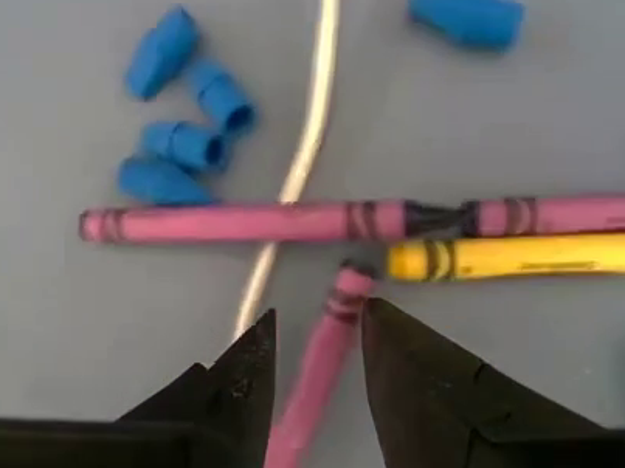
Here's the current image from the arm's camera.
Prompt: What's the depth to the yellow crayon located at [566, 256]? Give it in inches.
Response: 4.2 in.

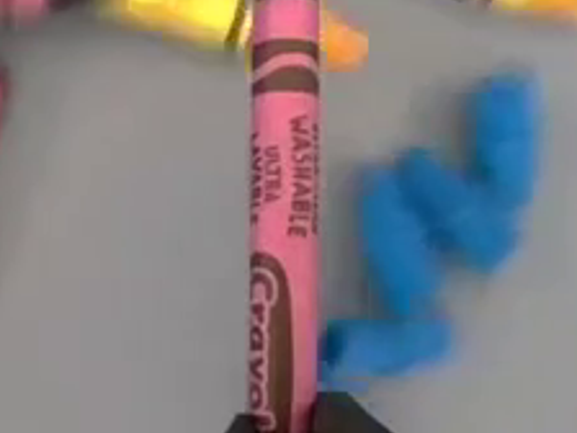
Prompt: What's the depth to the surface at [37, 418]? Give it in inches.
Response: 5.3 in.

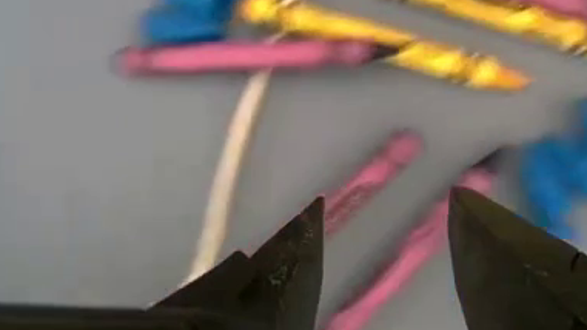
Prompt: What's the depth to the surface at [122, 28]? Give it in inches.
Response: 6.6 in.

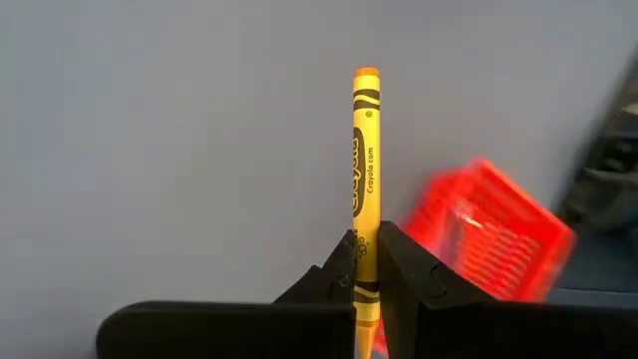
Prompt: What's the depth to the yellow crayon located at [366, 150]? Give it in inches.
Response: 3.8 in.

